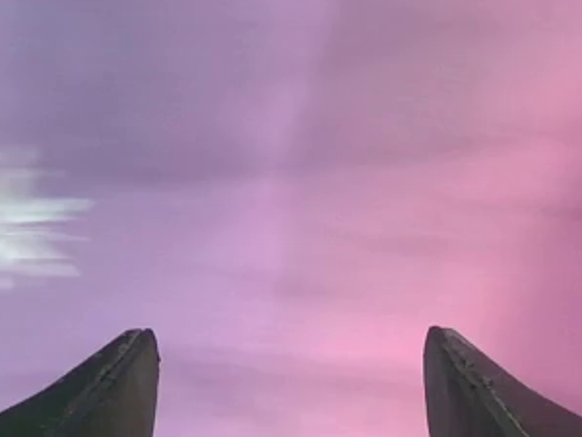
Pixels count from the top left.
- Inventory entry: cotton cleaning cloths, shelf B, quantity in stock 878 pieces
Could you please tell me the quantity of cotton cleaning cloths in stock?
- 878 pieces
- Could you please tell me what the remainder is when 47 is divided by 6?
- The remainder is 5.
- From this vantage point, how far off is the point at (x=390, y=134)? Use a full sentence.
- The point at (x=390, y=134) is at a depth of 222 mm.
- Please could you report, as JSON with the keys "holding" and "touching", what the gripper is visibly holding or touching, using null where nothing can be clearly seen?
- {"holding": null, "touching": null}
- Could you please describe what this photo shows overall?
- The view is filled by a blurry, smooth-looking surface that shifts from purple on the left to pink on the right. A pale, streaky whitish patch appears at the left edge. Two dark, ridged gripper fingers reach in from the bottom corners.
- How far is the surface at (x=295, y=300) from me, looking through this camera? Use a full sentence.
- The surface at (x=295, y=300) sits 236 mm from the camera.
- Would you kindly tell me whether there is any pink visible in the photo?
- Yes, there is pink visible in the photo.
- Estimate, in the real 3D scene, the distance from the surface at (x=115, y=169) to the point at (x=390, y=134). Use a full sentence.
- The 3D distance between the surface at (x=115, y=169) and the point at (x=390, y=134) comes to 80 mm.
